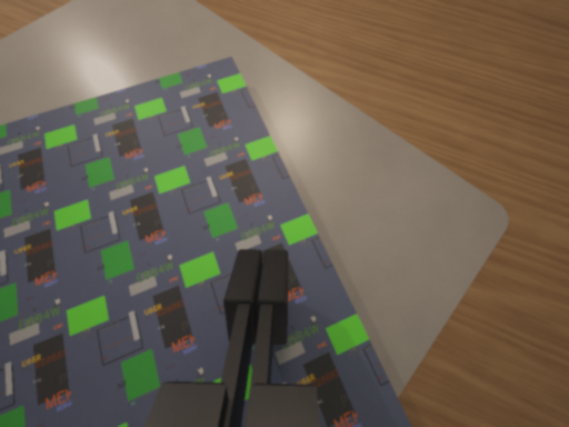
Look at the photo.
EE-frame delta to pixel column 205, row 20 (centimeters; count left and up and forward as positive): [+5.5, +10.9, +15.8]
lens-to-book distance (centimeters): 12.5
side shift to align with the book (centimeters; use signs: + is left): +5.1
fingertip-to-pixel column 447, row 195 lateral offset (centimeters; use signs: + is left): -10.0
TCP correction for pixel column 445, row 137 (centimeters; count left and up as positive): [-10.7, +3.8]
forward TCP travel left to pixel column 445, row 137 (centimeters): 8.2
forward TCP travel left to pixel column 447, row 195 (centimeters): 5.2
